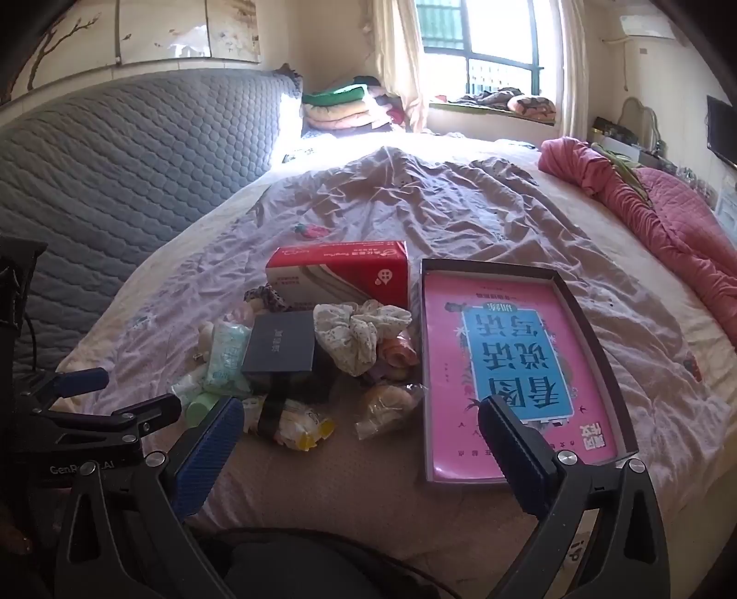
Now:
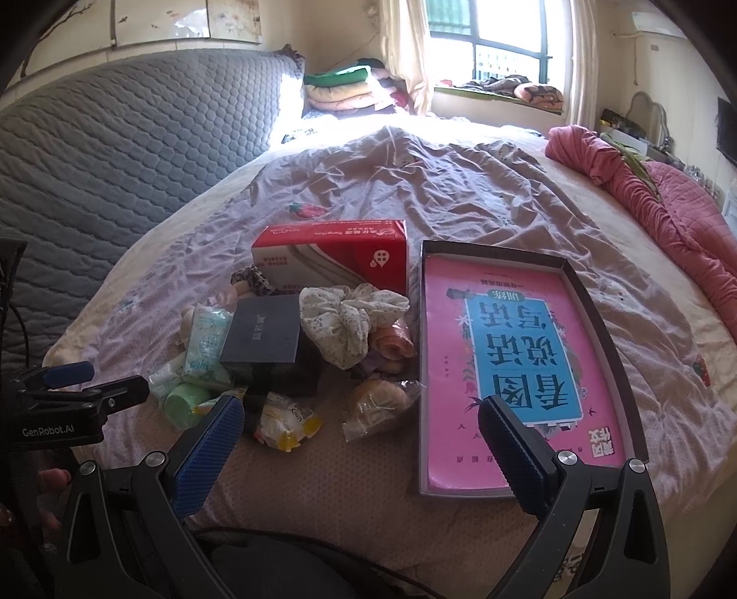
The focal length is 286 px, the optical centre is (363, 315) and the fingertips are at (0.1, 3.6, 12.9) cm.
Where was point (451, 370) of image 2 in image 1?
[451, 375]
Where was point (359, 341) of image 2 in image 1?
[369, 350]
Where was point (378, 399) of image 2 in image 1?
[387, 401]
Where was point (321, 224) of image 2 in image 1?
[329, 246]
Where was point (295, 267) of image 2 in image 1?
[306, 286]
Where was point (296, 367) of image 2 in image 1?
[312, 375]
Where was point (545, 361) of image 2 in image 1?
[537, 365]
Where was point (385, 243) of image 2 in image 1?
[388, 262]
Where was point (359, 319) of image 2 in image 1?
[368, 331]
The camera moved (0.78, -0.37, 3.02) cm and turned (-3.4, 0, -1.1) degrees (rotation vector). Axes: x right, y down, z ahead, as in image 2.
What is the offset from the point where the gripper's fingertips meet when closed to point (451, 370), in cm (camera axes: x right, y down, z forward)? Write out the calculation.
Match in image 1: (451, 375)
Lens distortion: too large to triangulate
Depth by eye ≈ 25.6 cm
Right of the camera ≈ 8.3 cm
Down from the camera ≈ 5.1 cm
Offset = (right, down, depth) - fingertips = (8.3, 5.1, 25.6) - (0.1, 3.6, 12.9) = (8.2, 1.5, 12.7) cm
Would closing now pinch that exact spot? no
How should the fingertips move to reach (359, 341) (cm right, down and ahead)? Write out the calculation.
Match in image 1: (369, 350)
Lens distortion: small
With the camera's turn undone = (369, 350) rotated by (3.4, 0, 1.1) degrees = (368, 333)
Shift in x = 368 - 359 = 9 px, too small to triangulate
Depth by eye ≈ 22.0 cm
Right of the camera = (x - centre x) · depth / focal length = (359 - 363) · 22.0 / 286 = -0.3 cm
Down from the camera = (y - centre y) · depth / focal length = (341 - 315) · 22.0 / 286 = 2.0 cm
Offset = (right, down, depth) - fingertips = (-0.3, 2.0, 22.0) - (0.1, 3.6, 12.9) = (-0.4, -1.6, 9.1) cm
Would closing now pinch that exact spot? no
